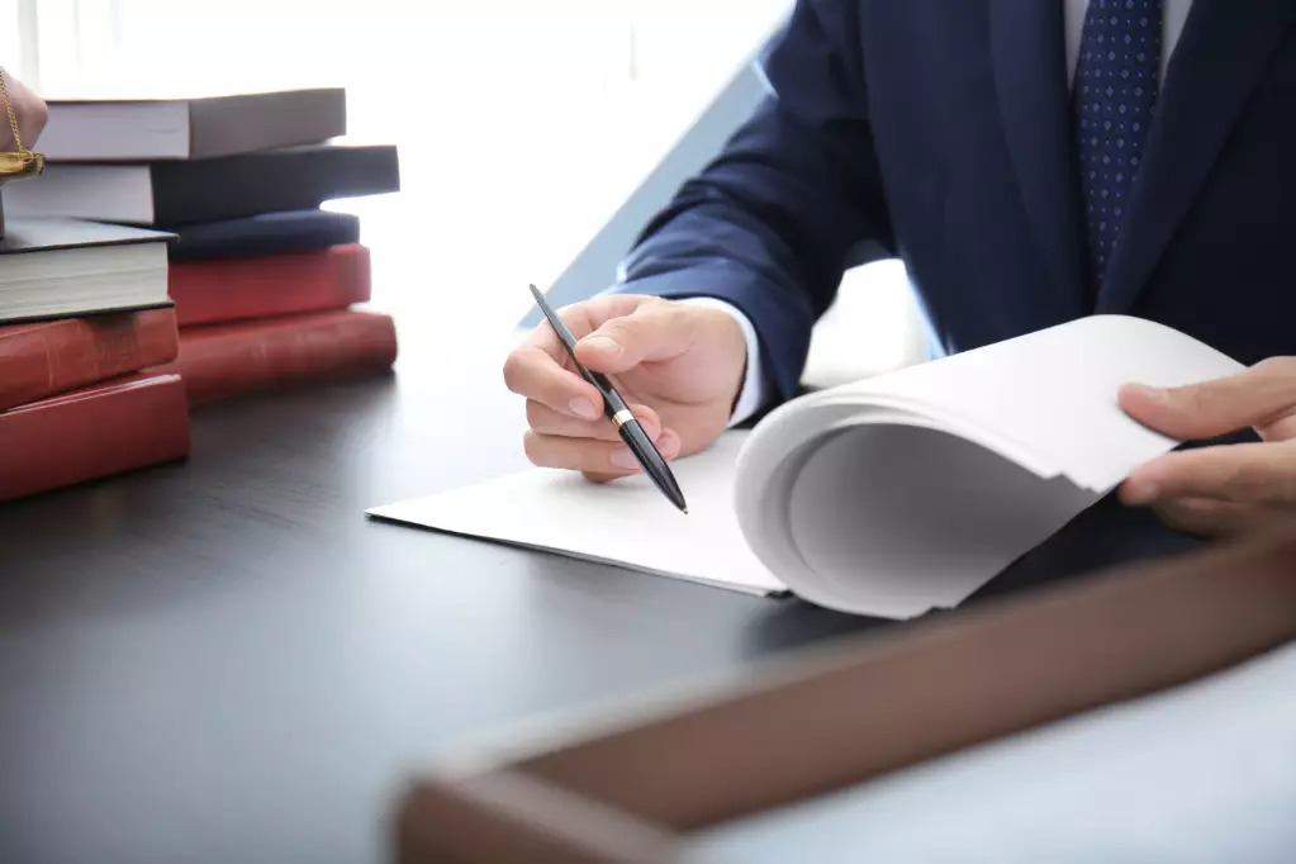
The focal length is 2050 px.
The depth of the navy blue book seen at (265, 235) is 1216 mm.
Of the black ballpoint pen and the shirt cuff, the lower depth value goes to the black ballpoint pen.
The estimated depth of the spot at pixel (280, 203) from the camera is 1240 mm.
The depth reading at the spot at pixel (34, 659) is 793 mm.
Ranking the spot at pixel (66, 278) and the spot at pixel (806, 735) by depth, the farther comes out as the spot at pixel (66, 278).
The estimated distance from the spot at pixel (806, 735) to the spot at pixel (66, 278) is 562 mm.
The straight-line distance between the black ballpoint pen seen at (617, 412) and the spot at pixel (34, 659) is 306 mm.
